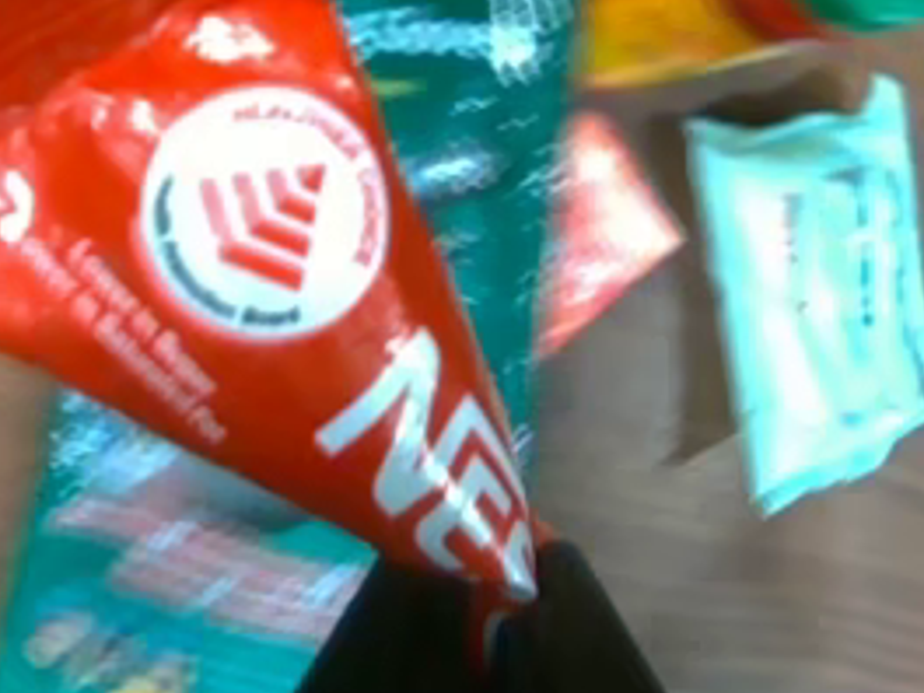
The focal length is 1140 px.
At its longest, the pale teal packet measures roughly 12 cm.
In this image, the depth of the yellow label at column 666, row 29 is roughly 26 cm.
